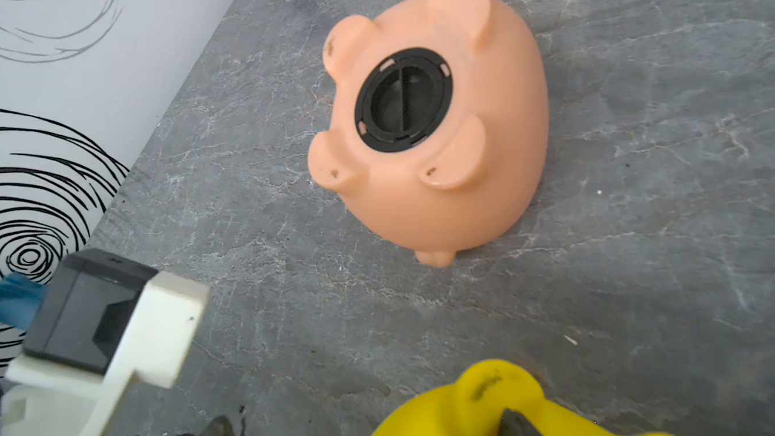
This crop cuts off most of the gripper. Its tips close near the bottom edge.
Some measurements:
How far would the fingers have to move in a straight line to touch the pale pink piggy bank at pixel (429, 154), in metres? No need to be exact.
The pale pink piggy bank at pixel (429, 154) is 0.09 m away.
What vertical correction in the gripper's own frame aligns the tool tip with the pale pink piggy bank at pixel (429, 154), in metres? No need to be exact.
The gripper's vertical error to the pale pink piggy bank at pixel (429, 154), expressed in its own frame, is 0.04 m up.
